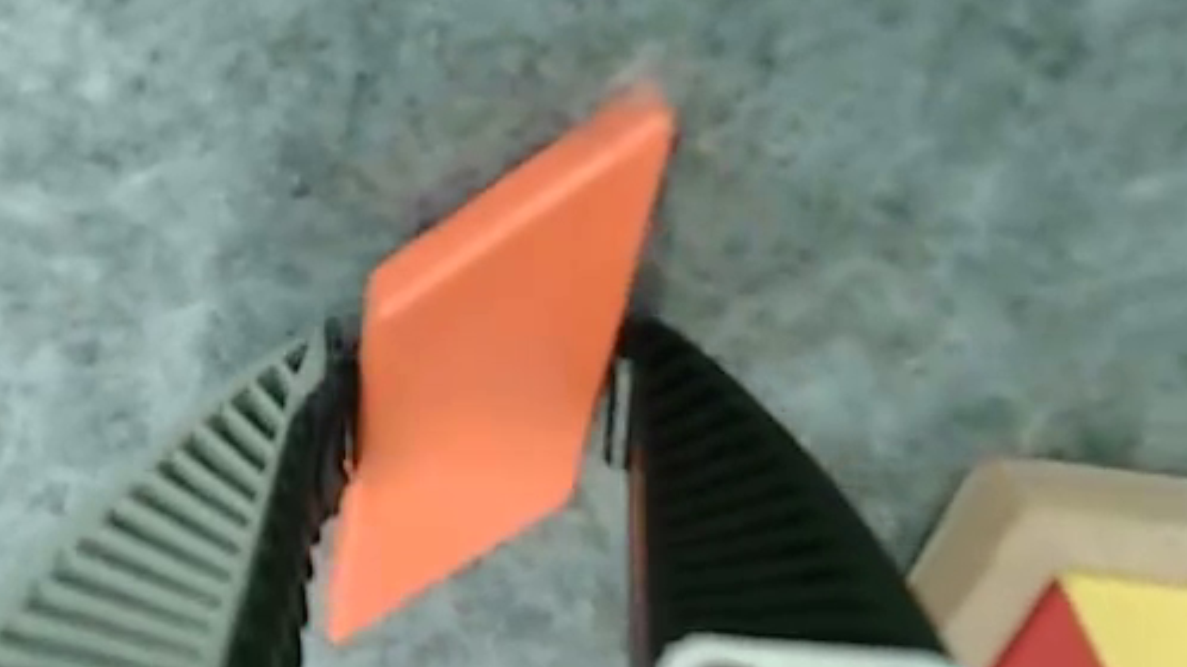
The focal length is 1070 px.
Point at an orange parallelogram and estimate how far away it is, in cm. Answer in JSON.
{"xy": [506, 279], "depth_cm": 10.6}
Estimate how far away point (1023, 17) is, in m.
0.10
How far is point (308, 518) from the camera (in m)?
0.10
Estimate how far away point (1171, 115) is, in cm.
10.3
